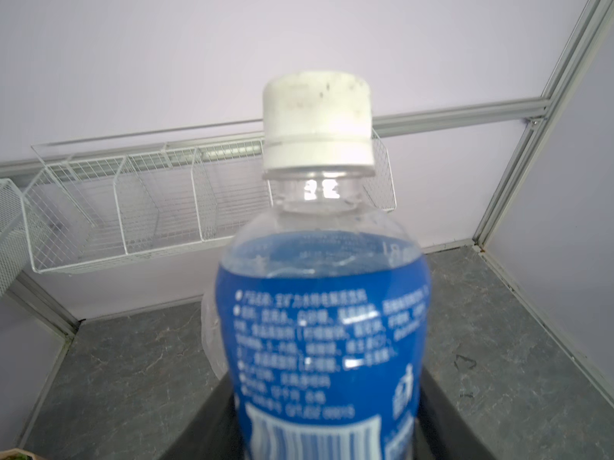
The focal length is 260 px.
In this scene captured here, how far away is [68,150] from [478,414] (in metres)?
0.862

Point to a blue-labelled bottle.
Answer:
(322, 339)

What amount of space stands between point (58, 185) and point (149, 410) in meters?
0.427

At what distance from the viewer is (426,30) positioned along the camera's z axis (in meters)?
0.435

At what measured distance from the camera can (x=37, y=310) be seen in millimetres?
620

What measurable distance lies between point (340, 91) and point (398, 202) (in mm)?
663

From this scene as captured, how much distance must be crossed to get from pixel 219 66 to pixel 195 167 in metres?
0.178

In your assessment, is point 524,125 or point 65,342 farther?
point 65,342

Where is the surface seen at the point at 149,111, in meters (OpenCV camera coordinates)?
(-0.258, -0.183, 0.440)

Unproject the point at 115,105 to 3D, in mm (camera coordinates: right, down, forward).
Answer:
(-302, -185, 427)

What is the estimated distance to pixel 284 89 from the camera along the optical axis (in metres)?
0.067

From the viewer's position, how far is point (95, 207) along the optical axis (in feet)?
1.734

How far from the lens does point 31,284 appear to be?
0.601 m

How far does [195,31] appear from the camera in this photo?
0.386 metres

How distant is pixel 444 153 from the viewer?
0.607m

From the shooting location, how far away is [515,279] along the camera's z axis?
2.443 feet

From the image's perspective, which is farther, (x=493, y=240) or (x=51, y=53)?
(x=493, y=240)

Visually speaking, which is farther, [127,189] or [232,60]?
[127,189]
